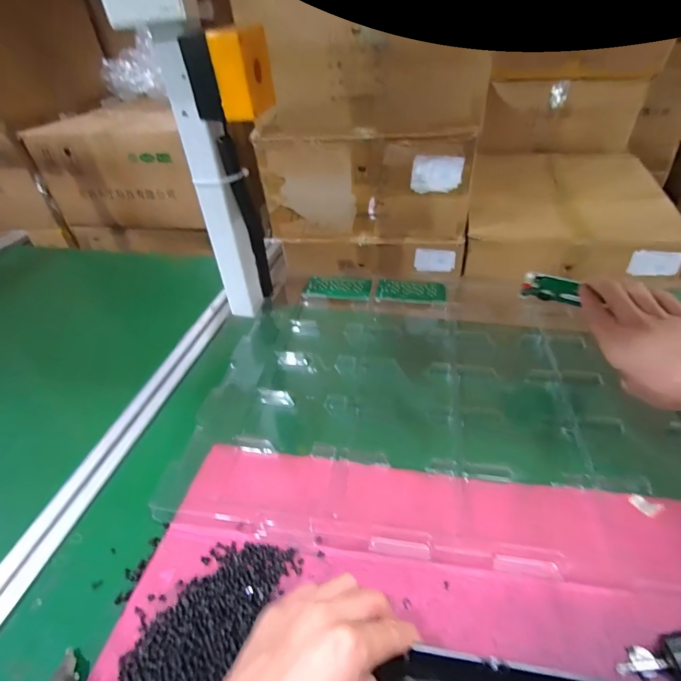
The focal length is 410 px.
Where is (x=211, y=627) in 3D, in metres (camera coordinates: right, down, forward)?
(-0.095, 0.212, 0.305)

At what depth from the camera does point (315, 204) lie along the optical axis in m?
1.043

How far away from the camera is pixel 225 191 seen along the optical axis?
0.508 metres

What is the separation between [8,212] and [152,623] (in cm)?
135.4

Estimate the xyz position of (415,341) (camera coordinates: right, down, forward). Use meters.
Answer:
(0.101, 0.002, 0.559)

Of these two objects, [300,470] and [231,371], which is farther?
[231,371]

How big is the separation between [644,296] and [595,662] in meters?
0.295

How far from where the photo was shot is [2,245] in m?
0.903

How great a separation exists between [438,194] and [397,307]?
0.490 meters

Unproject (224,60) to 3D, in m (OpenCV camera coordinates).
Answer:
(-0.111, -0.267, 0.394)

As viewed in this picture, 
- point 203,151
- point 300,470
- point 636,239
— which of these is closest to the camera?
point 300,470

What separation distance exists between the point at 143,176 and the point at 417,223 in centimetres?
72.6

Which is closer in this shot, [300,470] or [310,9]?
[300,470]

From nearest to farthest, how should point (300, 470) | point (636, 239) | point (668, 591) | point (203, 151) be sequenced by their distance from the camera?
point (668, 591) → point (300, 470) → point (203, 151) → point (636, 239)

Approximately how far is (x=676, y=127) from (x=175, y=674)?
232.2cm

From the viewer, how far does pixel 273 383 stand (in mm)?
501

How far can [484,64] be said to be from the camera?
0.799 metres

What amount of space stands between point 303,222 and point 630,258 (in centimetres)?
80.0

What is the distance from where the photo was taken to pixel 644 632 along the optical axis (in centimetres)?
29.6

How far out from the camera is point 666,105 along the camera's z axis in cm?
165.4

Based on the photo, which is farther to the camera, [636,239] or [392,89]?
[636,239]

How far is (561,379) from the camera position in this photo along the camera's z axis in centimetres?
48.5

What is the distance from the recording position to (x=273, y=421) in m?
0.466
